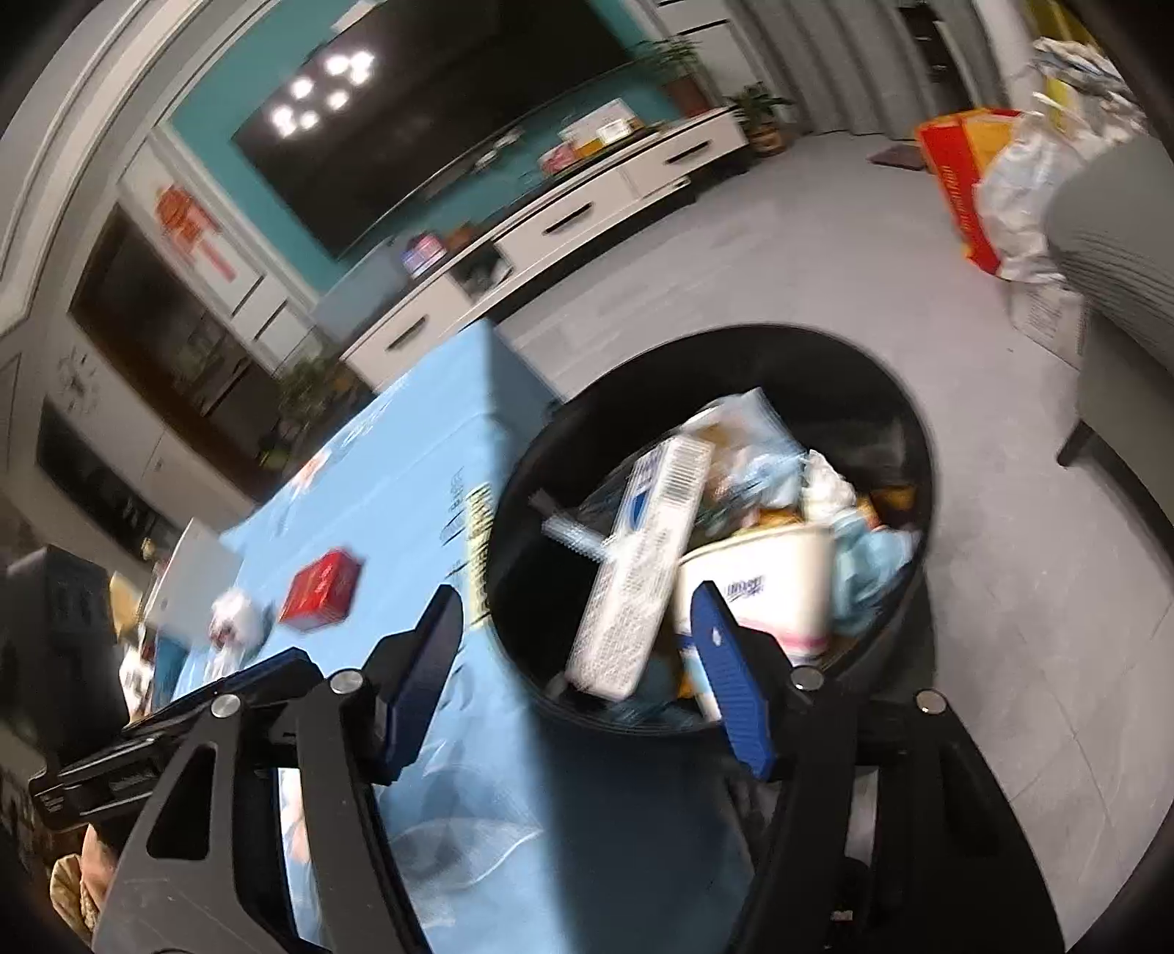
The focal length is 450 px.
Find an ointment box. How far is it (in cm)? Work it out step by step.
Location: (643, 569)
Edges: (604, 554), (674, 576)
Size in pixels = √((674 − 604)² + (576 − 554)²) = 73 px
Actual size ≈ 3.7 cm
Distance from the camera = focal length × actual size ÷ size in pixels = 450 × 3.7 ÷ 73 = 22.8 cm
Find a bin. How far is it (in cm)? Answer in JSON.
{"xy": [918, 456], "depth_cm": 14.3}
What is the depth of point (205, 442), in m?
2.202
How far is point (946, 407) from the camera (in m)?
0.538
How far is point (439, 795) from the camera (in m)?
0.162
